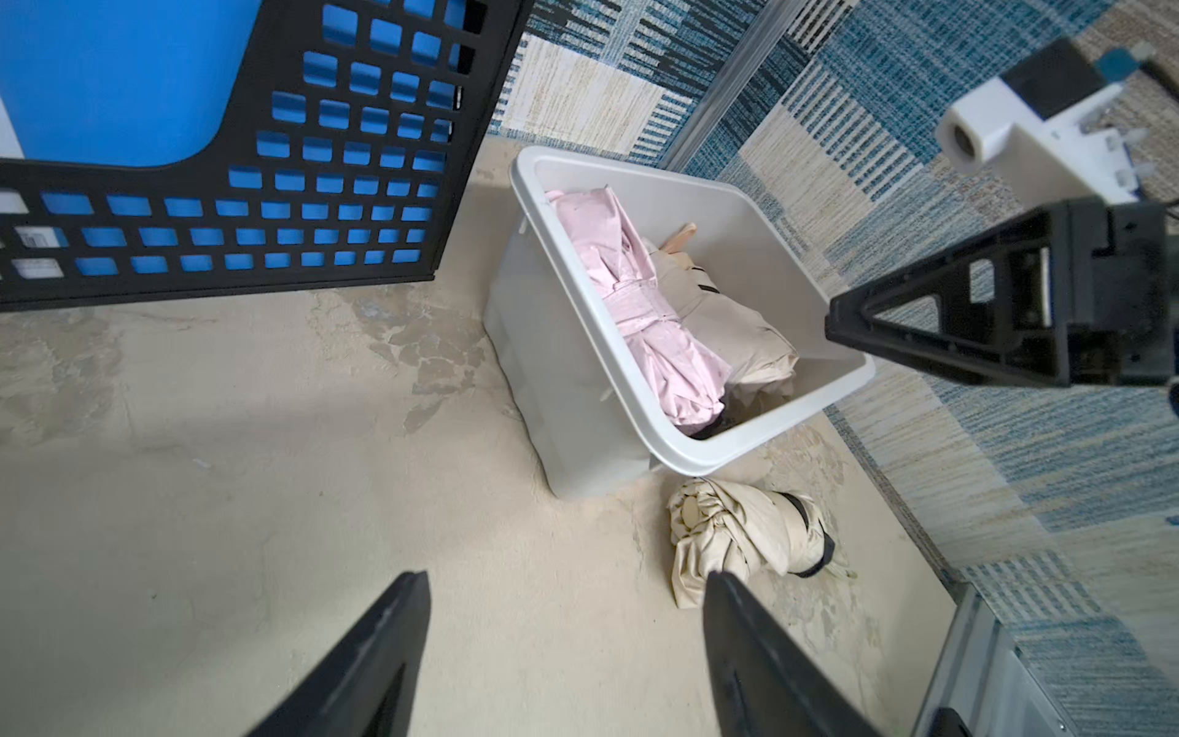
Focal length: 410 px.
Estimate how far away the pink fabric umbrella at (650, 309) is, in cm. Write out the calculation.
True span ≈ 15.8 cm
Edges: (585, 193), (713, 419)
Span in the image = sqrt((713 - 585)^2 + (419 - 193)^2) = 260 px
Depth = focal length * true span / span in the image = 410 * 15.8 / 260 = 24.9 cm
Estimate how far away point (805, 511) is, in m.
0.35
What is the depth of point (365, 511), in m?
0.25
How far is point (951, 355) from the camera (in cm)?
17.2
